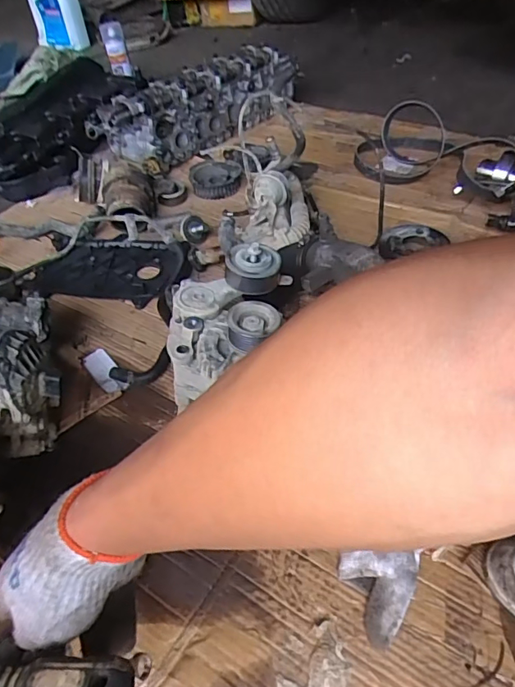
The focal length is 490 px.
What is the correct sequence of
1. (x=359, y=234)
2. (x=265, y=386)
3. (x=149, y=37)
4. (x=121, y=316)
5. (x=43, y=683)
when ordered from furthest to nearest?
(x=149, y=37) > (x=359, y=234) > (x=121, y=316) > (x=43, y=683) > (x=265, y=386)

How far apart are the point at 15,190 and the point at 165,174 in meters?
0.304

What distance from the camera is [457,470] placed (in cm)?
13.7

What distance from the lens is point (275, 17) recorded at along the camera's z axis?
173.5cm

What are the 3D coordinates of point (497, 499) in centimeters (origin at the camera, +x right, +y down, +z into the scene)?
(6.6, 4.3, 13.5)

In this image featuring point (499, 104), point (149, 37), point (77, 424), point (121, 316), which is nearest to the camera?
point (77, 424)

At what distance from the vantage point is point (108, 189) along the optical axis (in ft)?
2.919

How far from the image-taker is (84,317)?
78.2cm

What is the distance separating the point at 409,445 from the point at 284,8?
1974 mm

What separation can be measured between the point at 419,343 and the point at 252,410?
61mm

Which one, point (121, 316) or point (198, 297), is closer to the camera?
point (198, 297)

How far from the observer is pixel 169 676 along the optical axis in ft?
1.466

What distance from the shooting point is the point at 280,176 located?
31.36 inches

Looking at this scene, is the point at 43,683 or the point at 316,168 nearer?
the point at 43,683

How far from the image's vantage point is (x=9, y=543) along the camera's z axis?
531 millimetres

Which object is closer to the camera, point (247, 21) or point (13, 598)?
point (13, 598)

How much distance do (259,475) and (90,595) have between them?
17.7 cm

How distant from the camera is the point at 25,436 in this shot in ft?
1.839

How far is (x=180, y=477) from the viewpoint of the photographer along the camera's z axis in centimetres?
19.9

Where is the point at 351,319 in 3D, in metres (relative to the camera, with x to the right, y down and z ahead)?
(0.029, -0.007, 0.149)

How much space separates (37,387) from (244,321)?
0.791 feet

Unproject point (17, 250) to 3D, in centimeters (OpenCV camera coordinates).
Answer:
(-44.7, -17.3, 91.4)

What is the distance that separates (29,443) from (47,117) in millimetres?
827
